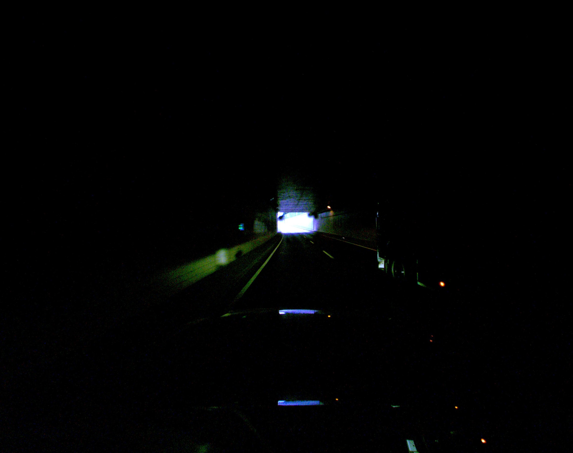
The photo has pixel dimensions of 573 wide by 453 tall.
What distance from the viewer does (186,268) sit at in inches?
194

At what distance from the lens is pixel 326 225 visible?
38342 millimetres

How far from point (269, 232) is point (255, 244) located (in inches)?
332

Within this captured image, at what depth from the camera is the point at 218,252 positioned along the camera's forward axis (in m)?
7.14

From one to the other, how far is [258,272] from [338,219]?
23497 millimetres

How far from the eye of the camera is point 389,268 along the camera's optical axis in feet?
17.0

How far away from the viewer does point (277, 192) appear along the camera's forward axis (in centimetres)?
1988

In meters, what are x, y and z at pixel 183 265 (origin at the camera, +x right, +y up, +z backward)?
(-2.40, -0.88, -4.83)

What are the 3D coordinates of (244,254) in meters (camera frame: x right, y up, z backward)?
(-2.31, -1.45, -10.67)

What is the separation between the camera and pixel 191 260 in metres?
5.28

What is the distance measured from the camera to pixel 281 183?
1599 centimetres

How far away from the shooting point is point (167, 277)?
415 centimetres

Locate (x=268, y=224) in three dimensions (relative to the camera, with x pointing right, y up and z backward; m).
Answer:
(-2.28, 0.08, -21.99)

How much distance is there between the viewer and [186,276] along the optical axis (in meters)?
4.98
